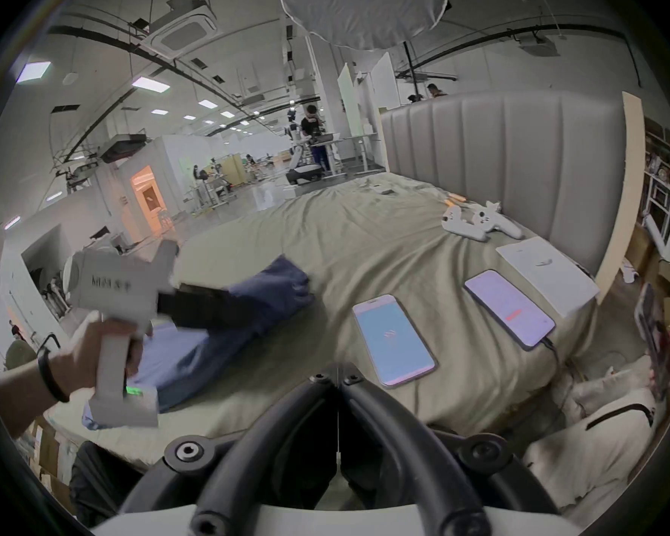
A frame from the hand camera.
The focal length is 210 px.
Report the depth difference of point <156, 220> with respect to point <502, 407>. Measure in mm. 5141 millimeters more distance.
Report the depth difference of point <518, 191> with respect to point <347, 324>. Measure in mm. 62 millimeters more distance.
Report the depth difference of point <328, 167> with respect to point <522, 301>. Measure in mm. 4049 millimeters more distance.
